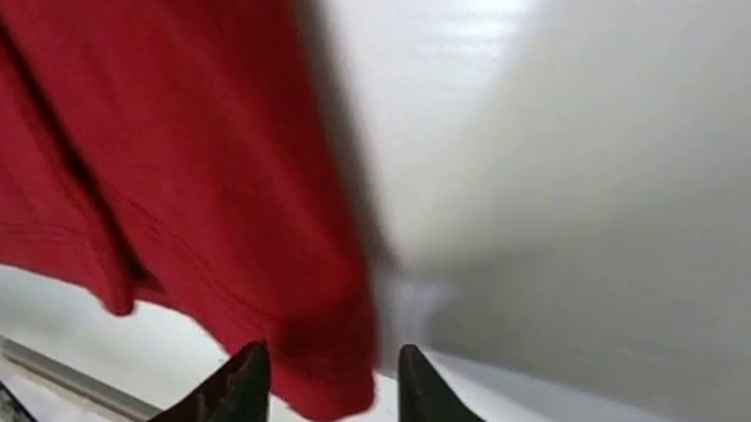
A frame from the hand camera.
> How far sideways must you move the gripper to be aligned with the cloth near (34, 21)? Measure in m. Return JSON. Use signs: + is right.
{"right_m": -0.059}
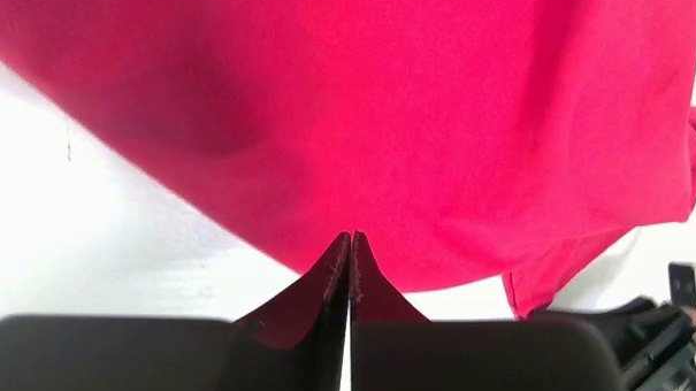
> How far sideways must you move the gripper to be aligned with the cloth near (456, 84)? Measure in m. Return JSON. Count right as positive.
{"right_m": 0.047}
